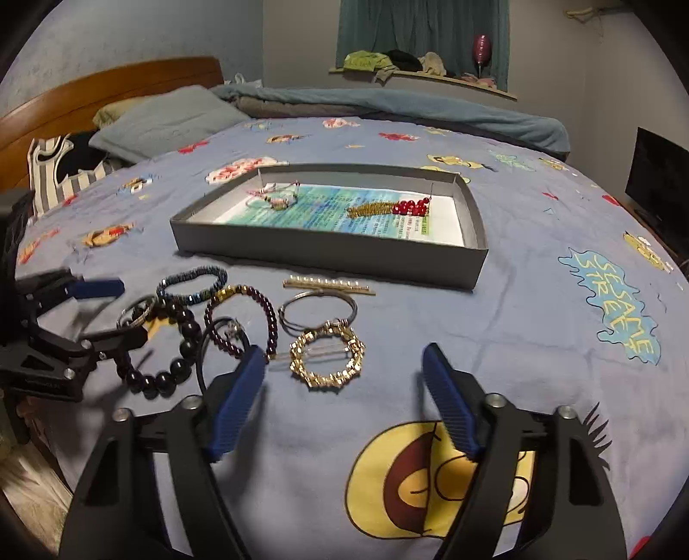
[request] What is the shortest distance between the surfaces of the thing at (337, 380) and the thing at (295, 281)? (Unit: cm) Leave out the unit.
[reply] 3.4
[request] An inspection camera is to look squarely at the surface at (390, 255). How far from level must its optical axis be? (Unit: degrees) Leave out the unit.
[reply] 1
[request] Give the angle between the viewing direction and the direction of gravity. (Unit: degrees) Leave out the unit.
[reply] 50
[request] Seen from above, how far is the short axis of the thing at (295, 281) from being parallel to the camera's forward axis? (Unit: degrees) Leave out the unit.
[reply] 12
